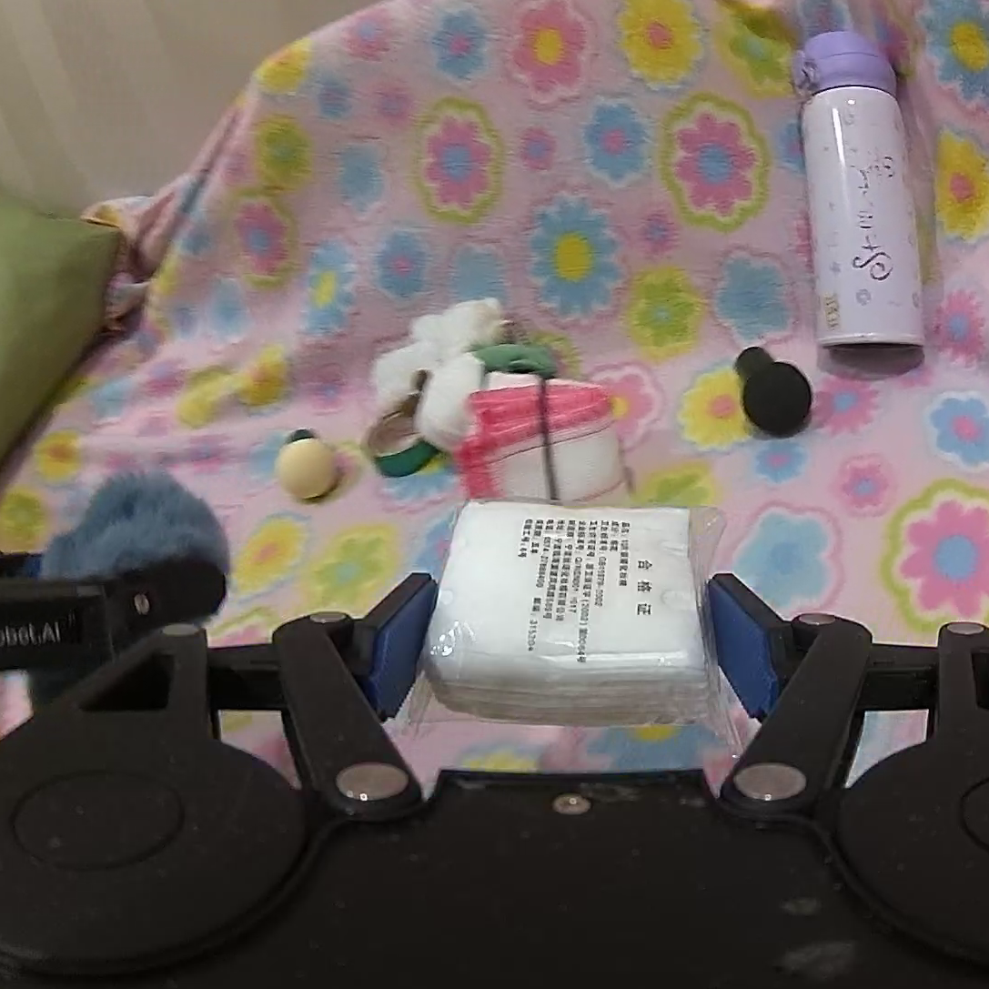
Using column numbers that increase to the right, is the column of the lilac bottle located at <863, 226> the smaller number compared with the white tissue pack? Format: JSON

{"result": "no"}

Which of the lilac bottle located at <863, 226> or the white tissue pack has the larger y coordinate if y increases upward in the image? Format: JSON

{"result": "the lilac bottle"}

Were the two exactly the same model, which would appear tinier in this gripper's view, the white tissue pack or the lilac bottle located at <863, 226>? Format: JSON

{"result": "the lilac bottle"}

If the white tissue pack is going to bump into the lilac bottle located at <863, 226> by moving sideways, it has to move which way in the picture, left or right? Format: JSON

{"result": "right"}

